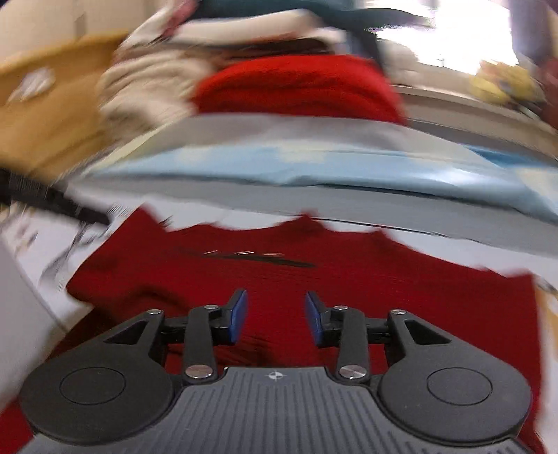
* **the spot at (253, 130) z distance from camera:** 0.62 m
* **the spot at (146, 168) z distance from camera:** 0.64 m
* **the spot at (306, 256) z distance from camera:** 0.30 m
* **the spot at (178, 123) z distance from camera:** 0.64 m
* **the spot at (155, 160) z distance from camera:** 0.67 m
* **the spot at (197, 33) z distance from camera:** 0.65 m
